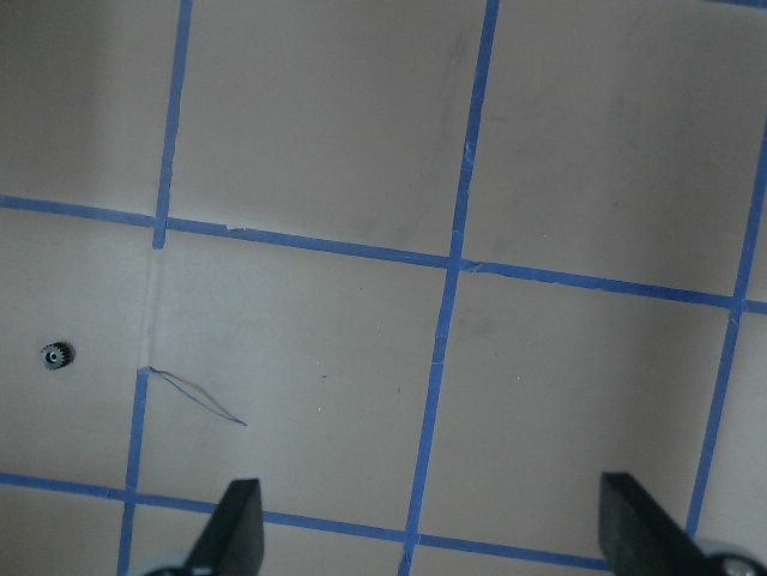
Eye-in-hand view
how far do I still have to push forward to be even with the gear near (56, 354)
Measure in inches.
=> 12.0 inches in the pointing direction.
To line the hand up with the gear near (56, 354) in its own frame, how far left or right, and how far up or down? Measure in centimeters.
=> The gripper should go 29.0 centimeters to the left and 3.2 centimeters down.
